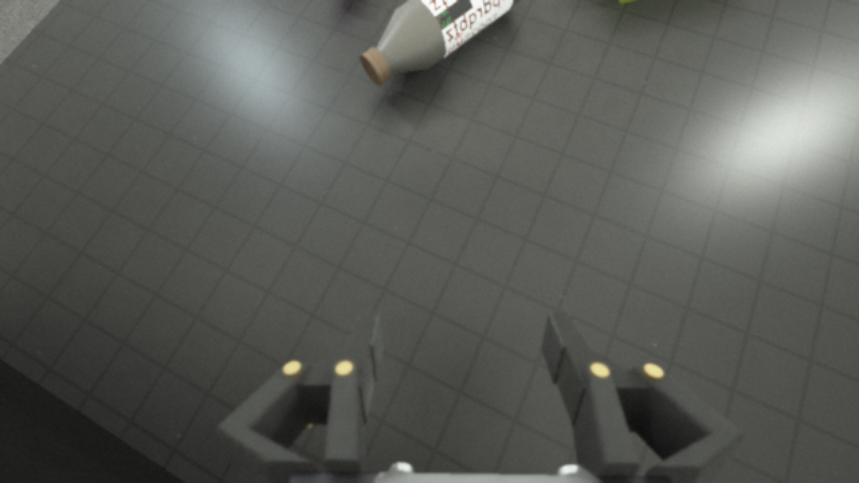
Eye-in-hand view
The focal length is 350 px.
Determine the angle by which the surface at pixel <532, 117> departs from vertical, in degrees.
Roughly 90°.
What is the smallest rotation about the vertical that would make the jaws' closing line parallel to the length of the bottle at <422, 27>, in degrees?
Roughly 40°.
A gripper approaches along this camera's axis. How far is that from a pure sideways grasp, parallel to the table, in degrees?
Roughly 74°.
